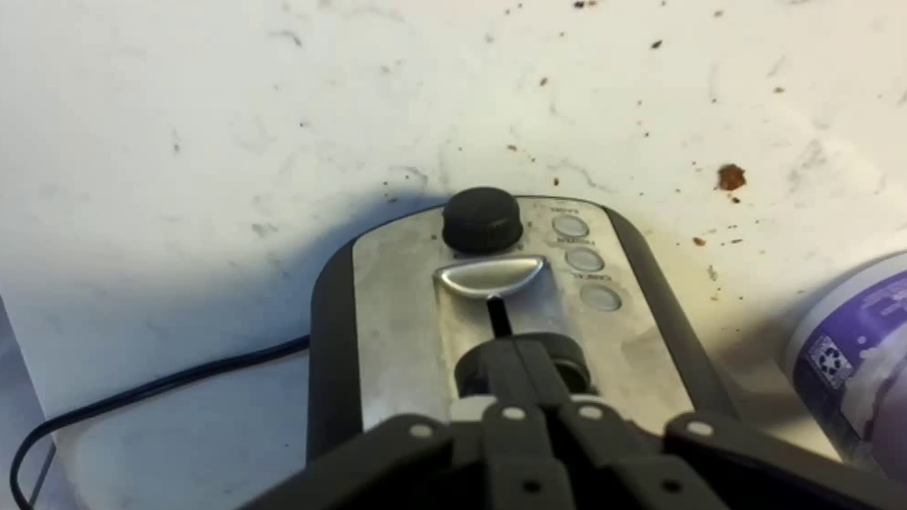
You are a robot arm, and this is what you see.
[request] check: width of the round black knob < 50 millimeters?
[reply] yes
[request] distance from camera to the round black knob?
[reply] 230 millimeters
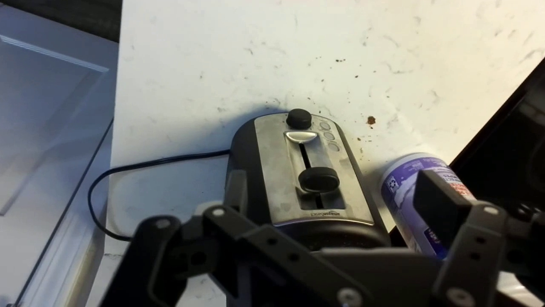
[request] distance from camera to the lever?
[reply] 271 millimeters
